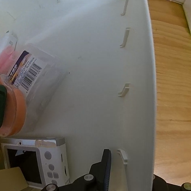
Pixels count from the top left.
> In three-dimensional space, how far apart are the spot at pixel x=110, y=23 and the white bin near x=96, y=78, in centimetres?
8.0 cm
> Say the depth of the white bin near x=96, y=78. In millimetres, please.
133 mm
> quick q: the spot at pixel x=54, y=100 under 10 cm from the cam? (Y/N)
N
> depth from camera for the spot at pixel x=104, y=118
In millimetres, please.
122 mm
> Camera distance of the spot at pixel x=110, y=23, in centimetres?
14.5 cm
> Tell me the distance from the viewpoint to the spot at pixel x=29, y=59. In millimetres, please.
116 mm
